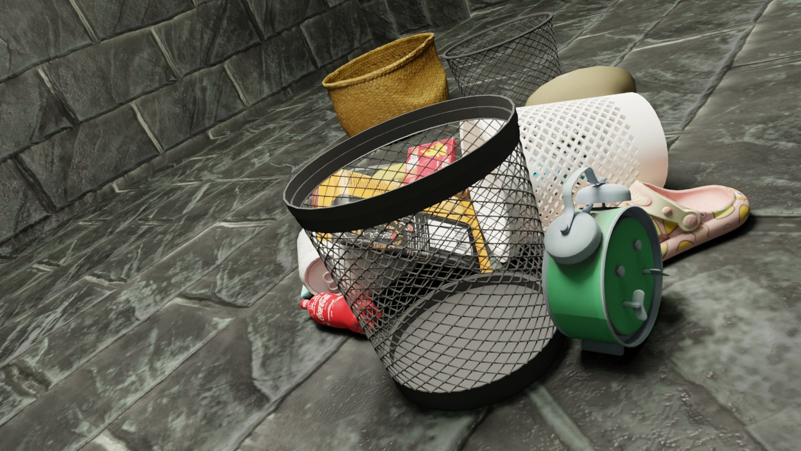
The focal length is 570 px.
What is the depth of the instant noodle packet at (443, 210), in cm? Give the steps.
Opposite edges: (311, 196), (491, 267)
Actual size ≈ 24.7 cm
Apparent size = √((491 - 311)² + (267 - 196)²) = 193 px
Distance = focal length · actual size / apparent size = 570 · 24.7 / 193 = 72.9 cm
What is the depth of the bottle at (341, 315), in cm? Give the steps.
Opposite edges: (300, 301), (381, 320)
Actual size ≈ 10.5 cm
Apparent size = √((381 - 300)² + (320 - 301)²) = 83 px
Distance = focal length · actual size / apparent size = 570 · 10.5 / 83 = 72.1 cm
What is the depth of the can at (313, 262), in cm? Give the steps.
Opposite edges: (301, 229), (338, 292)
Actual size ≈ 10.7 cm
Apparent size = √((338 - 301)² + (292 - 229)²) = 73 px
Distance = focal length · actual size / apparent size = 570 · 10.7 / 73 = 83.5 cm
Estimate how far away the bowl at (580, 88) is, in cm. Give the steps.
Opposite edges: (529, 96), (635, 82)
Actual size ≈ 15.0 cm
Apparent size = √((635 - 529)² + (96 - 82)²) = 107 px
Distance = focal length · actual size / apparent size = 570 · 15.0 / 107 = 79.9 cm
